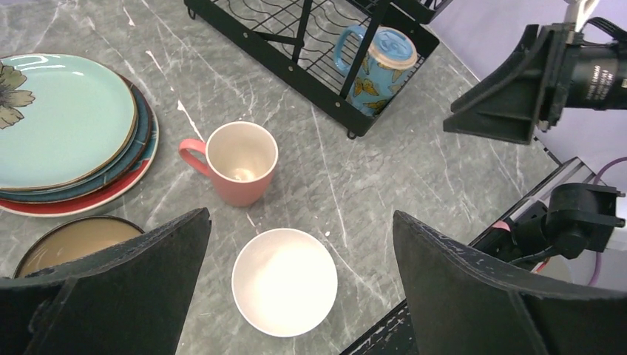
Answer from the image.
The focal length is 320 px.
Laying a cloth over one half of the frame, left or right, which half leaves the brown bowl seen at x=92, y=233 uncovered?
right
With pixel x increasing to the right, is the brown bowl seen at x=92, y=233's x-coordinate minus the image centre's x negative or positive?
negative
